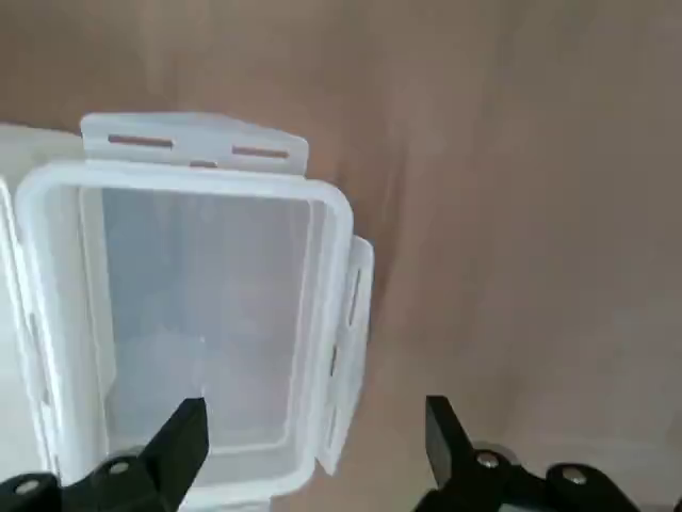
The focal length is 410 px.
How far are the fingers' ends from the white preservation box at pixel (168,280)? Tell me briefly. 19.5 cm away.
